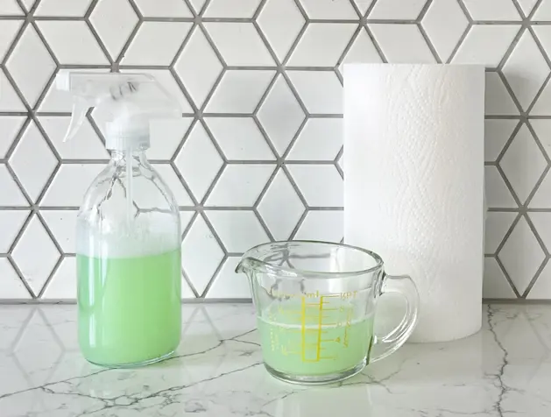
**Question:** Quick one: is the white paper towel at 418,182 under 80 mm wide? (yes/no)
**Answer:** No

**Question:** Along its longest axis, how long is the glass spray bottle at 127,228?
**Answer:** Roughly 273 mm

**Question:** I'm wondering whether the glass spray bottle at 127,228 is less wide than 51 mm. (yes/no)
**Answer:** No

